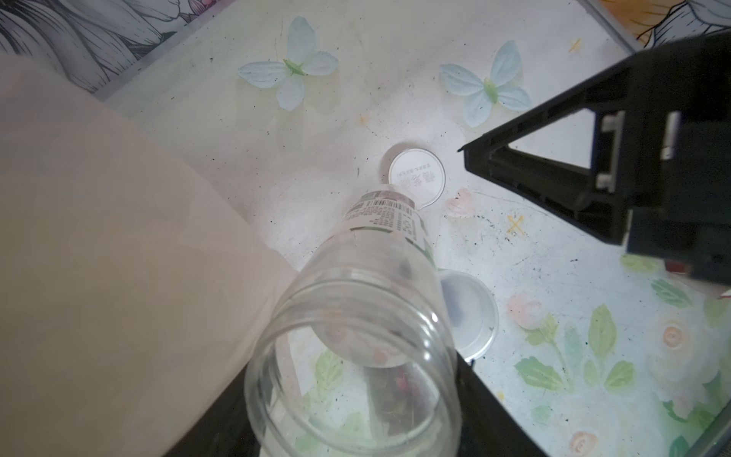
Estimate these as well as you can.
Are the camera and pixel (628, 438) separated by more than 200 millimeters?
Yes
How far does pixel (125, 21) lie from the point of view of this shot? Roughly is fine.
Around 294 millimeters.
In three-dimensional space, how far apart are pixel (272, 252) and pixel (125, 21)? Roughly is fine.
The distance is about 302 millimeters.
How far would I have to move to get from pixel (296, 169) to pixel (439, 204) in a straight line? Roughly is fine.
About 173 millimeters apart.
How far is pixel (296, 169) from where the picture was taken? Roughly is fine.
Roughly 303 millimeters from the viewpoint.
